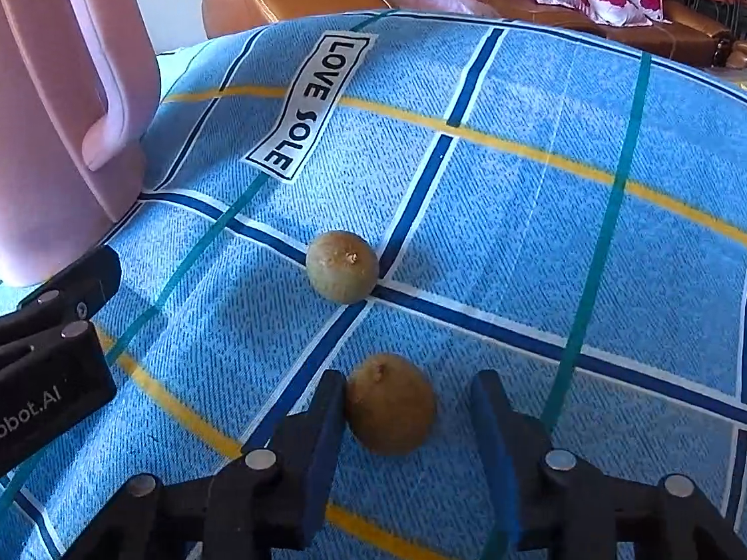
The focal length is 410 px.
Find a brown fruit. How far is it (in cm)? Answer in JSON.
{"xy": [391, 407], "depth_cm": 10.5}
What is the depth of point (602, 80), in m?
0.16
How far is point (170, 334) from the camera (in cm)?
14.1
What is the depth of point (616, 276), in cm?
14.5
